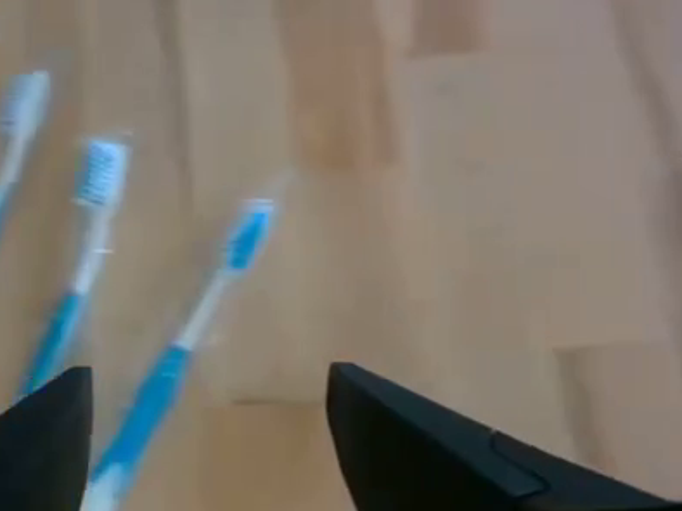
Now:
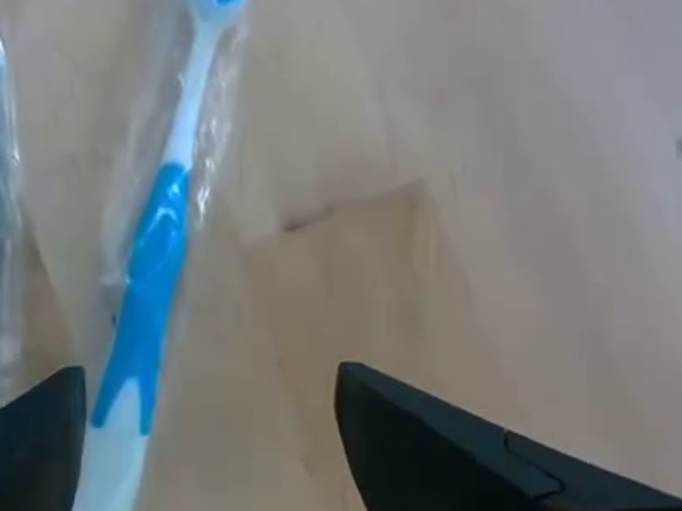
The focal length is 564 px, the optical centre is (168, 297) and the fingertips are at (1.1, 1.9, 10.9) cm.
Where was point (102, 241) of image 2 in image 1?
[127, 380]
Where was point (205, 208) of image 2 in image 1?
[191, 376]
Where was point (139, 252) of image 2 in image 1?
[145, 391]
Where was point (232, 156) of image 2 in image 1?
[215, 354]
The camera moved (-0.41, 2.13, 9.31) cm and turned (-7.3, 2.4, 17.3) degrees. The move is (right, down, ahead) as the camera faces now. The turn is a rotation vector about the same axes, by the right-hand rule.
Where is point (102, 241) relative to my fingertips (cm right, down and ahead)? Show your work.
In image 1: (127, 380)
Lens distortion: small
With the camera's turn undone = (127, 380) rotated by (7.3, -2.4, -17.3) degrees = (120, 321)
Disparity in y = 321 - 241 = 80 px
Pixels from centre = 321 - 297 = 24 px
Depth = (focal length * move down - pixels from centre * move ahead) / disparity = (564 * 2.13 - 24 * 9.31) / 80 = (1201.32 - 223.44) / 80 = 977.88 / 80 = 12.2 cm
Right of the camera = (x - centre x) * depth / focal length = (102 - 168) * 12.2 / 564 = -1.4 cm
Down from the camera = (y - centre y) * depth / focal length = (241 - 297) * 12.2 / 564 = -1.2 cm
From the fingertips = (right, down, depth) - fingertips = (-1.4, -1.2, 12.2) - (1.1, 1.9, 10.9) = (-2.5, -3.1, 1.3) cm
If I closed now, would that point be between the fingertips? no
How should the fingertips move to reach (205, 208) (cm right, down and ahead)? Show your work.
In image 1: (191, 376)
Lens distortion: small
With the camera's turn undone = (191, 376) rotated by (7.3, -2.4, -17.3) degrees = (179, 298)
Disparity in y = 298 - 208 = 90 px
Pixels from centre = 298 - 297 = 1 px
Depth = (focal length * move down - pixels from centre * move ahead) / disparity = (564 * 2.13 - 1 * 9.31) / 90 = (1201.32 - 9.31) / 90 = 1192.01 / 90 = 13.2 cm
Right of the camera = (x - centre x) * depth / focal length = (205 - 168) * 13.2 / 564 = 0.9 cm
Down from the camera = (y - centre y) * depth / focal length = (208 - 297) * 13.2 / 564 = -2.1 cm
From the fingertips = (right, down, depth) - fingertips = (0.9, -2.1, 13.2) - (1.1, 1.9, 10.9) = (-0.2, -4.0, 2.3) cm
If I closed now, would that point be between the fingertips? no
